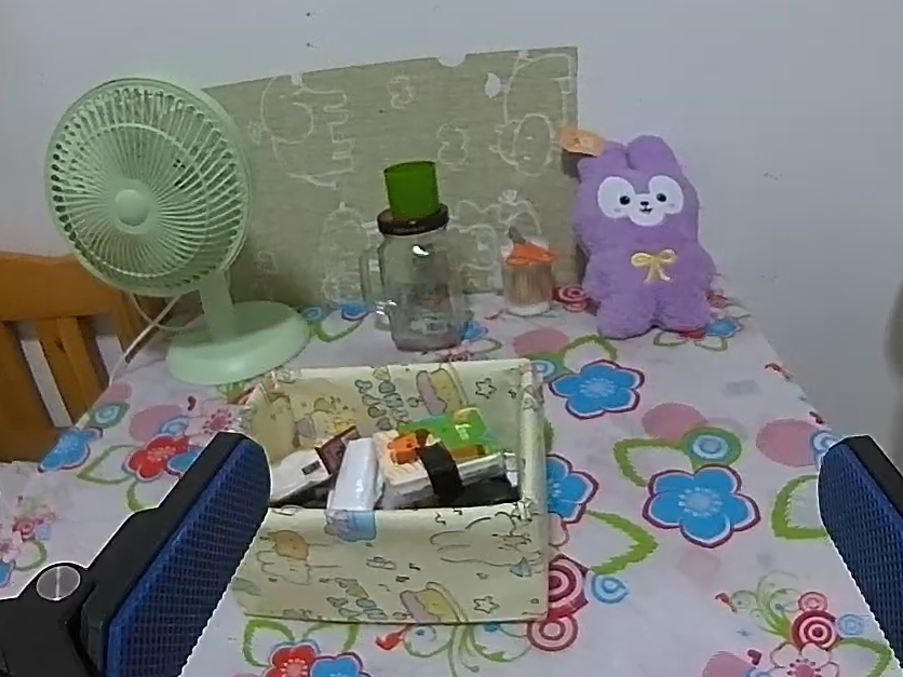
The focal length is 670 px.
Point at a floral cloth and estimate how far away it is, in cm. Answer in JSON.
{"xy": [657, 646], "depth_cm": 32.2}
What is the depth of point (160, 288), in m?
0.572
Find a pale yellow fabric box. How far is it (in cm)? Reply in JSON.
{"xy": [398, 564], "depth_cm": 32.3}
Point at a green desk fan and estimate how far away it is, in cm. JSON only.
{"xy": [160, 213], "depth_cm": 51.7}
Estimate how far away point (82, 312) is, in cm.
74.5
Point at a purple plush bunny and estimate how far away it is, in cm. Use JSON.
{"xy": [648, 238], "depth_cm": 66.7}
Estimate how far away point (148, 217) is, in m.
0.514
